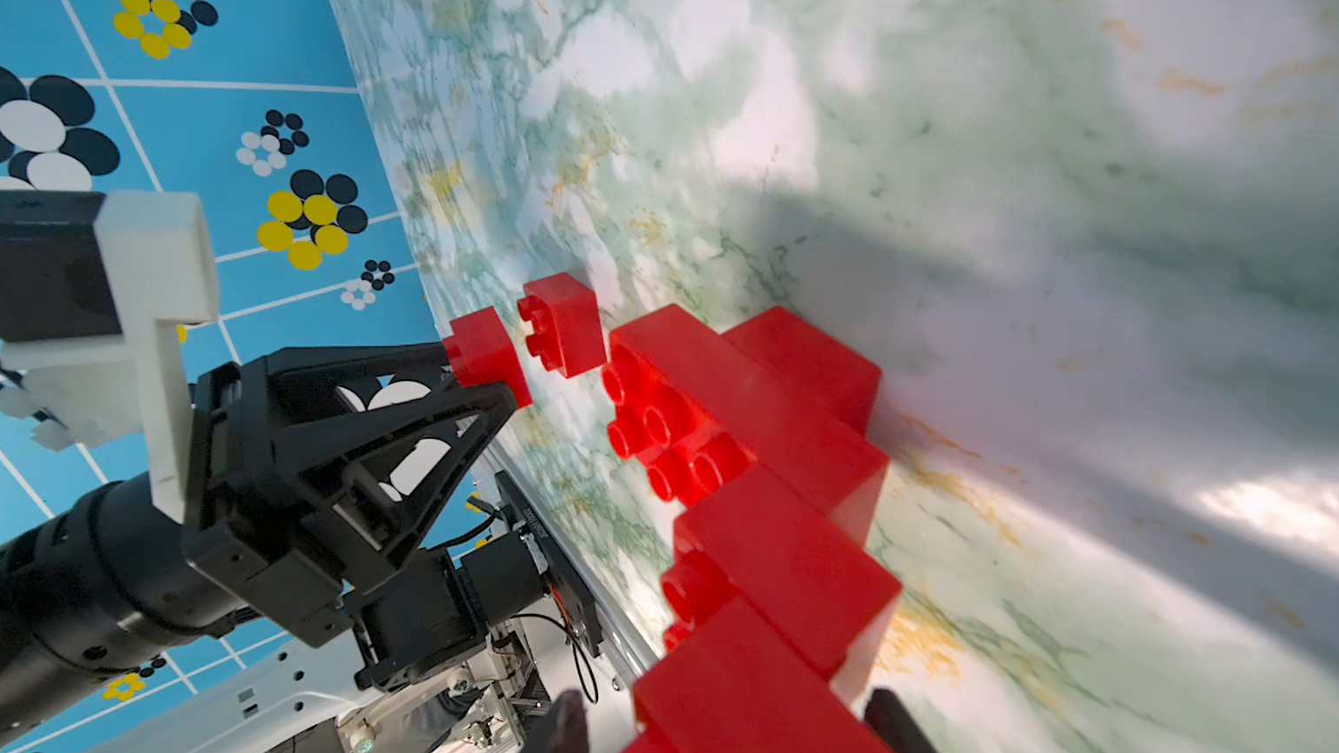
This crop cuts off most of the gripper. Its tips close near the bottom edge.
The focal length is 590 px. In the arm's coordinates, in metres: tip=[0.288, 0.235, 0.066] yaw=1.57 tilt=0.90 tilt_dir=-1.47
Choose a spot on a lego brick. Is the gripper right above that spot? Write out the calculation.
Lego brick: at (557, 306)
Going straight down, the gripper lands at: (932, 545)
Gap right in the image: about -0.155 m
Gap up in the image: about 0.002 m
Image right, in the arm's axes = (cos(yaw), sin(yaw)) = (cos(1.57), sin(1.57)) = (0.001, 1.000)
Image up, in the arm's axes = (-sin(yaw), cos(yaw)) = (-1.000, 0.001)
Move = gap right * image right + gap up * image up = -0.155 * (0.001, 1.000) + 0.002 * (-1.000, 0.001) = (-0.002, -0.155) m
Goal = tip + move = (0.288, 0.235) + (-0.002, -0.155) = (0.286, 0.080) m
Length of the move = sqrt((-0.002)^2 + (-0.155)^2) = 0.155 m
Lined up (within 0.02 m)? 0.155 >= 0.02, so no
